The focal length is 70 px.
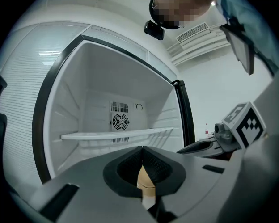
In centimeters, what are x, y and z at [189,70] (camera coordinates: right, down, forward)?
(138.9, -115.7, 144.8)

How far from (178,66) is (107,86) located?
2375mm

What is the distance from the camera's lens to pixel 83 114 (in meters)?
0.221

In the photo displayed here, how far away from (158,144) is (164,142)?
0.041 meters

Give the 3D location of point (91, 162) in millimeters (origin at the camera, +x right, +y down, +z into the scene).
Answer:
(-50, 52, 51)

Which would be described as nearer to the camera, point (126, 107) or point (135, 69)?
point (135, 69)

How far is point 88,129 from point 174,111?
14.60 inches

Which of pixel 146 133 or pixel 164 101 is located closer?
pixel 146 133

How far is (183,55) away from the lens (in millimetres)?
1300

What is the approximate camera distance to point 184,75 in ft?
5.090

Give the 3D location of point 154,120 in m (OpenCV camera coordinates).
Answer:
(0.086, 0.052, 0.367)

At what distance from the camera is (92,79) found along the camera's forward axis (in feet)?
0.650

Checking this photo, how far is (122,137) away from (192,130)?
28.8 centimetres

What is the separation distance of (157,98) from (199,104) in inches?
59.88

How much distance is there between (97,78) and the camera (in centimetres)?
20.0

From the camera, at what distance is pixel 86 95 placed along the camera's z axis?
23.9 cm

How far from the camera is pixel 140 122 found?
38.4 cm

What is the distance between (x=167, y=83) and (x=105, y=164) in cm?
32.5

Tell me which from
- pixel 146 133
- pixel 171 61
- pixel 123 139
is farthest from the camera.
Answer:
pixel 171 61

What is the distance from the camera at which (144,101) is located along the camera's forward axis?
42.3cm

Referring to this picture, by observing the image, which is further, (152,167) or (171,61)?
(171,61)

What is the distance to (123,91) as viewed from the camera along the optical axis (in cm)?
30.7

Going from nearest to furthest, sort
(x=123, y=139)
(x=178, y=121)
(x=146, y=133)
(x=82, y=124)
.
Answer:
(x=146, y=133)
(x=82, y=124)
(x=178, y=121)
(x=123, y=139)
